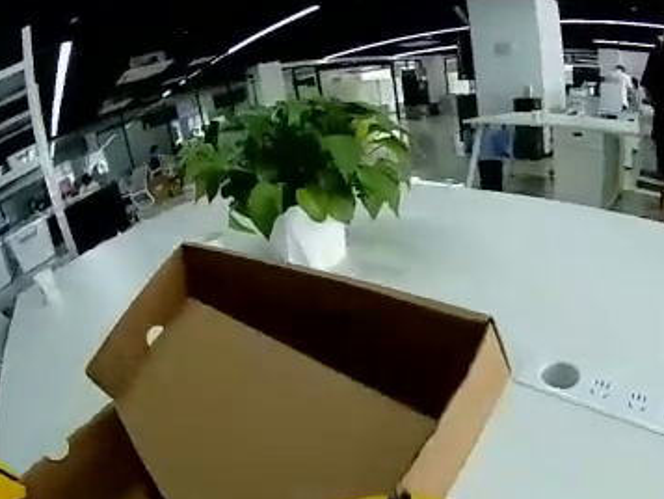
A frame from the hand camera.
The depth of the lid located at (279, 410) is 20.3cm.
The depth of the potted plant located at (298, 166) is 57.7cm.
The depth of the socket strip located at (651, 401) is 26.3cm.
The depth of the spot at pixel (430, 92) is 585.4cm.
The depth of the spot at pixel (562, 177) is 267.2cm.
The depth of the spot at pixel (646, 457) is 21.4cm.
